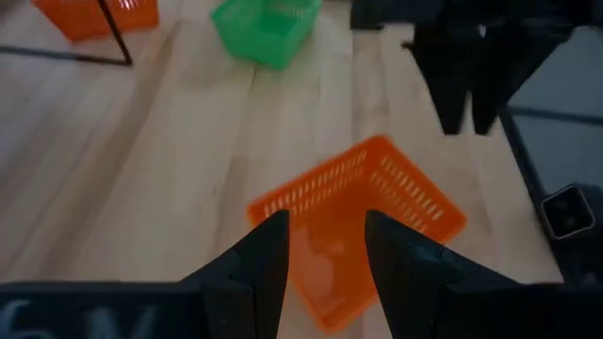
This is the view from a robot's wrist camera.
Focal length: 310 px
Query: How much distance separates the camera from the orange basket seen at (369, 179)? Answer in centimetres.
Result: 32.4
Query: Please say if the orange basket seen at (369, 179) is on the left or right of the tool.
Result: right
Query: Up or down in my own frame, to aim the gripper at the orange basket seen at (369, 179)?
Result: down
